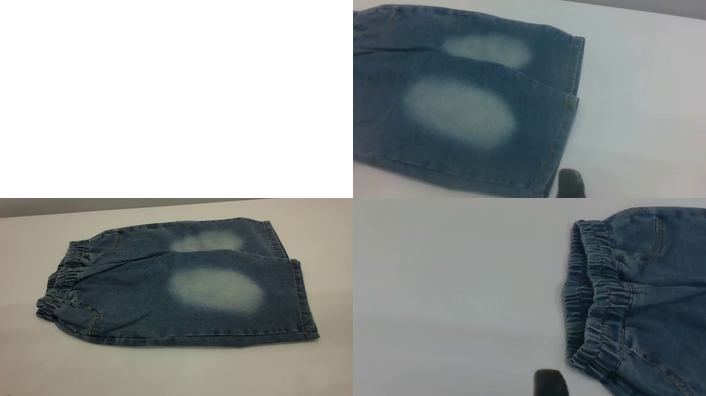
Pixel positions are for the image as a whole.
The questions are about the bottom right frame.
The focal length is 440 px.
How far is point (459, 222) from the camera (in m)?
0.63
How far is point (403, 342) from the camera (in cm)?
50.3
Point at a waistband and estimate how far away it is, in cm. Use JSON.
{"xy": [593, 307], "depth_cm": 53.8}
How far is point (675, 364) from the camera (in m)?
0.50
